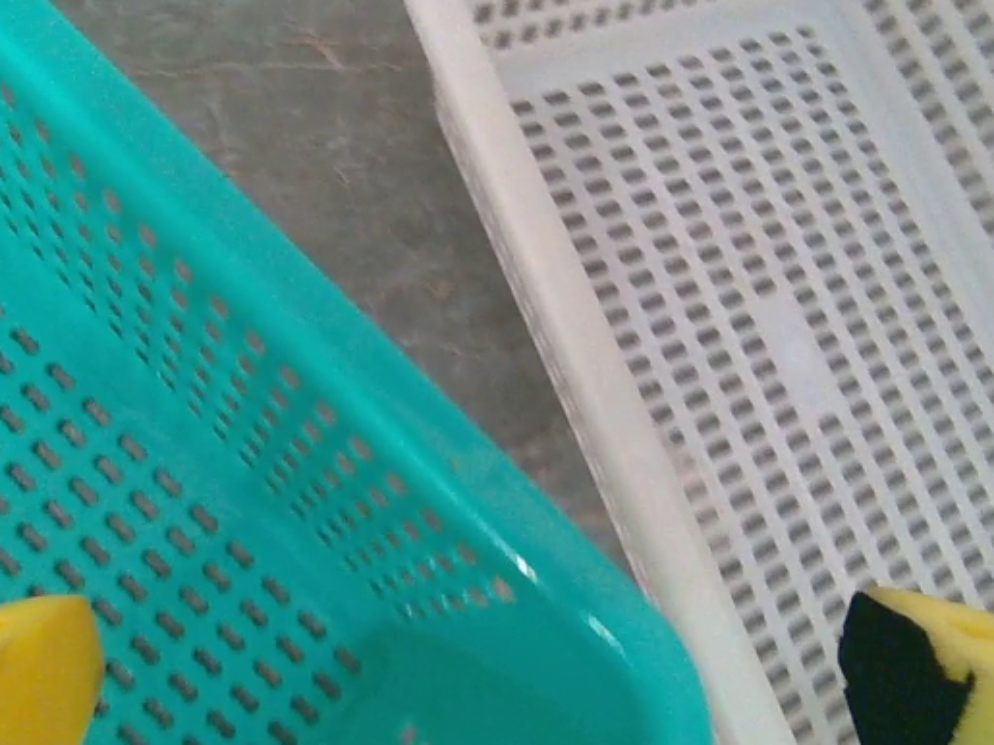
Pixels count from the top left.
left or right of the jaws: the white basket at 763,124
right
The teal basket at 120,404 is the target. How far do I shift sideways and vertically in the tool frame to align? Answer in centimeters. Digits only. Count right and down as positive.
(-10.3, 4.1)
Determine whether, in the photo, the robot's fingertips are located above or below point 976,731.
above
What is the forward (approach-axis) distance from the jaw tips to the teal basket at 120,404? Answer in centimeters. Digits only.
12.5
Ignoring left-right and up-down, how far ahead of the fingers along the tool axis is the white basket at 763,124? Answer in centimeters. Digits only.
24.4
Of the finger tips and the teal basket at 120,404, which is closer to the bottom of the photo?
the finger tips
